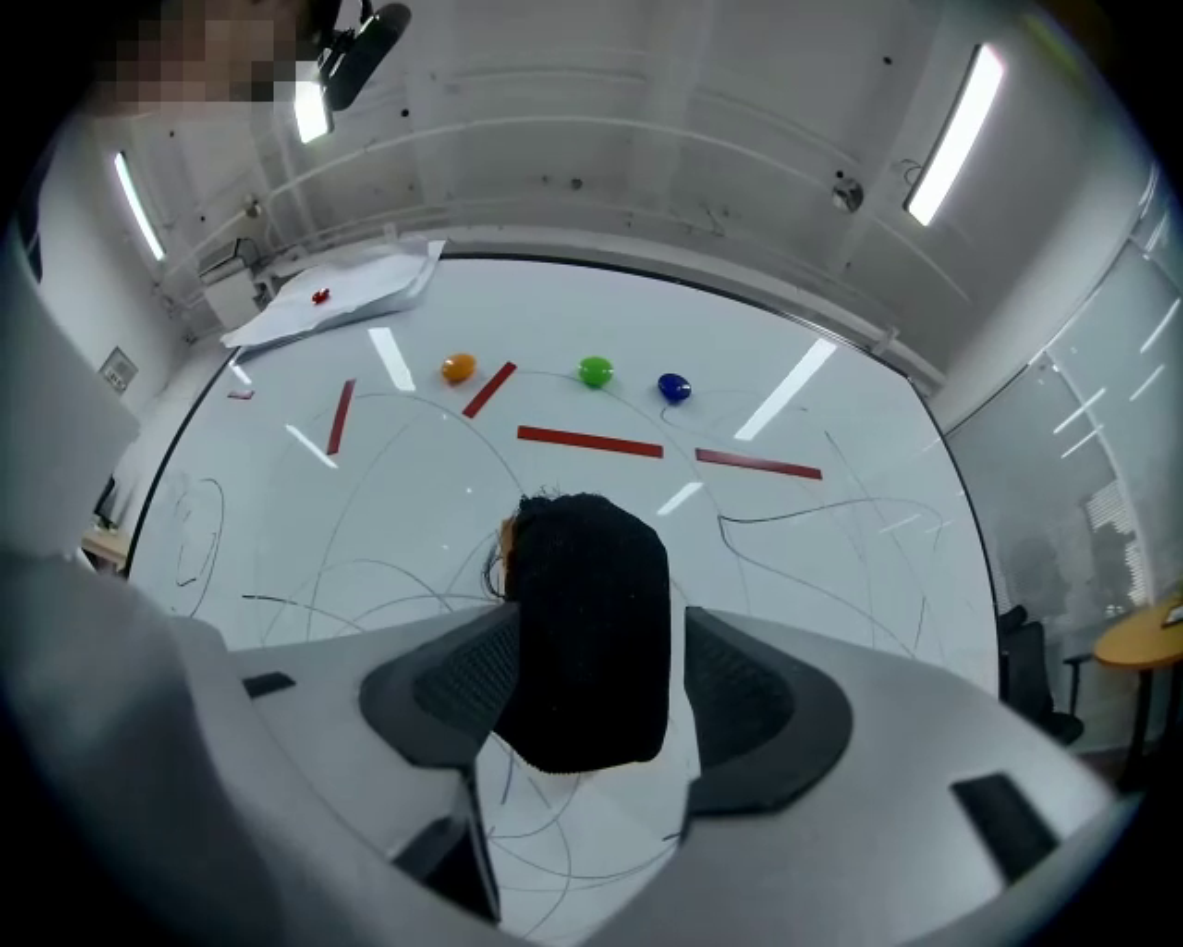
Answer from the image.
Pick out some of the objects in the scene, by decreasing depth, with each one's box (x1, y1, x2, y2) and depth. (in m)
1. blue ball: [658, 374, 691, 403]; 0.223 m
2. green ball: [579, 357, 614, 388]; 0.219 m
3. orange ball: [440, 353, 477, 383]; 0.206 m

